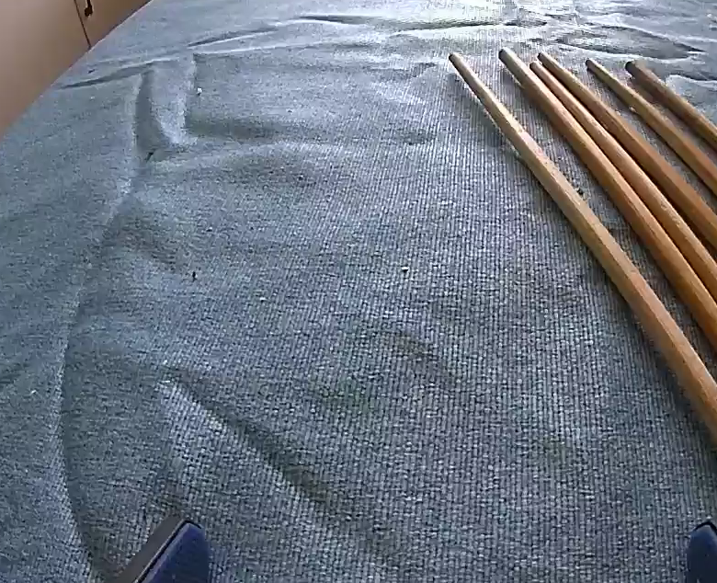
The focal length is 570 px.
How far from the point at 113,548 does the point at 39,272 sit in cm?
12.7

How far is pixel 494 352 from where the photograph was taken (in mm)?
155

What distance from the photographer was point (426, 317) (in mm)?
167

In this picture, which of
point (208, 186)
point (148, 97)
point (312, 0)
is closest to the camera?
point (208, 186)

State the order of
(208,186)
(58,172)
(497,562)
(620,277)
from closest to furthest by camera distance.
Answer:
(497,562), (620,277), (208,186), (58,172)

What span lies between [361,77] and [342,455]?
0.20m

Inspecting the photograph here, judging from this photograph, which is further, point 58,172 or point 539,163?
point 58,172

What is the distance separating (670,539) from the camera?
0.365 ft

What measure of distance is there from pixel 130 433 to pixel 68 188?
15.0 cm

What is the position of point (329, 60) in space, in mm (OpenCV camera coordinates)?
(-19, -128, 296)

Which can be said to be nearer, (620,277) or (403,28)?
(620,277)

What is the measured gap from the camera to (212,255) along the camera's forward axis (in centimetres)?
19.6

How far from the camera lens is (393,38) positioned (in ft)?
1.02

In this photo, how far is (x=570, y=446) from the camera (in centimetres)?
13.3

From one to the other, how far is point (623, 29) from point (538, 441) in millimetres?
300

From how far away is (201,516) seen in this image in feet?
0.43

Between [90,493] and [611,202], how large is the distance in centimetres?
19.9

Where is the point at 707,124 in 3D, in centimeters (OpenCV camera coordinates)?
(15.4, -8.1, 21.4)

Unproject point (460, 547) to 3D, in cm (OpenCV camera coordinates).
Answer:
(2.3, 5.9, 11.9)

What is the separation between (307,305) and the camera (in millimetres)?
175

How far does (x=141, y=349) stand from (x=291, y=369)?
5.3cm

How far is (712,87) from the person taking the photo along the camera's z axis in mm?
256

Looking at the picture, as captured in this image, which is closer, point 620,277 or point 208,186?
point 620,277
